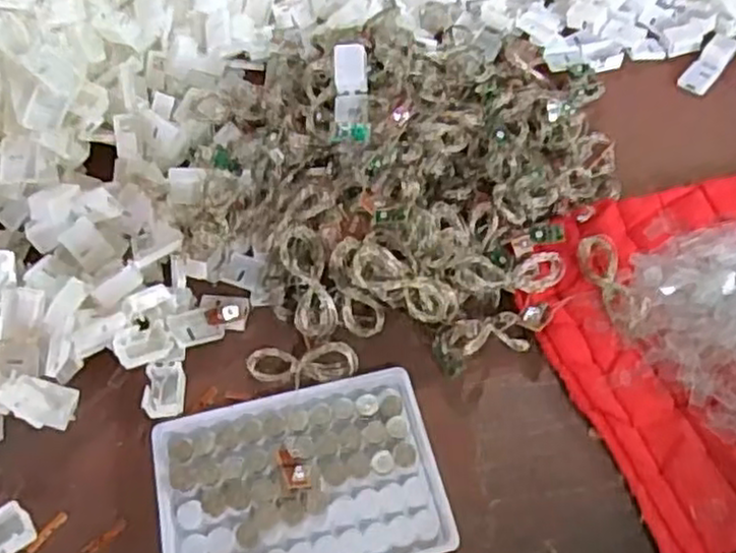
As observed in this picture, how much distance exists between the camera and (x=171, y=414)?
37.5cm

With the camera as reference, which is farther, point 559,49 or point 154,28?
point 559,49

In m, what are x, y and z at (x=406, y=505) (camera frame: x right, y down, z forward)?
(0.018, 0.107, 0.346)

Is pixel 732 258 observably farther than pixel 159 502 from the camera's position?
Yes

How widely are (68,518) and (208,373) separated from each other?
0.311 feet

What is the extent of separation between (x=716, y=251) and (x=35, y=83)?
0.391 meters

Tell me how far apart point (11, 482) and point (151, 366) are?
8.5 cm

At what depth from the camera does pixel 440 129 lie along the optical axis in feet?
1.351

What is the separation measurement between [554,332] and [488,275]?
0.151 ft

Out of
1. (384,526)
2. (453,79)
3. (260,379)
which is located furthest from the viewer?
(453,79)

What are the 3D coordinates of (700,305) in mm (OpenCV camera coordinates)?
(178, 15, 396)

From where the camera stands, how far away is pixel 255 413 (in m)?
0.373

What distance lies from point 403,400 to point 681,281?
0.168 m

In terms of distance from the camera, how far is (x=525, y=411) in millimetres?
376

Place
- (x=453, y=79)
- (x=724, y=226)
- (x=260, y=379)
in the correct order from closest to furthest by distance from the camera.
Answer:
(x=260, y=379)
(x=724, y=226)
(x=453, y=79)

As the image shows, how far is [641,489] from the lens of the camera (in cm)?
34.7

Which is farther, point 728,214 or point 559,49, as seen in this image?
point 559,49

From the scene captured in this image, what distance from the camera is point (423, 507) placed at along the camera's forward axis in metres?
0.346

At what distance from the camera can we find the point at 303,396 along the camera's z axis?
37.7cm

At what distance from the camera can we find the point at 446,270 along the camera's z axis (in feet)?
1.279

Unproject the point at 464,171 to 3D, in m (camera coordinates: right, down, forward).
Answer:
(0.055, -0.061, 0.427)

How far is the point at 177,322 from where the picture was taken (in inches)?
15.40

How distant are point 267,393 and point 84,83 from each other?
8.36 inches
